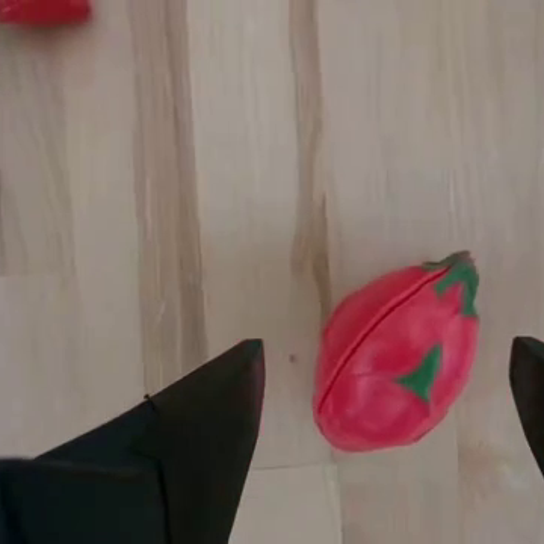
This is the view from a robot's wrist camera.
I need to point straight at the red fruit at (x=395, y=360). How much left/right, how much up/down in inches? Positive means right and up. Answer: 0.2, -0.7
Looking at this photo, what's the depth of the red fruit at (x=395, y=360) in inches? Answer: 5.6
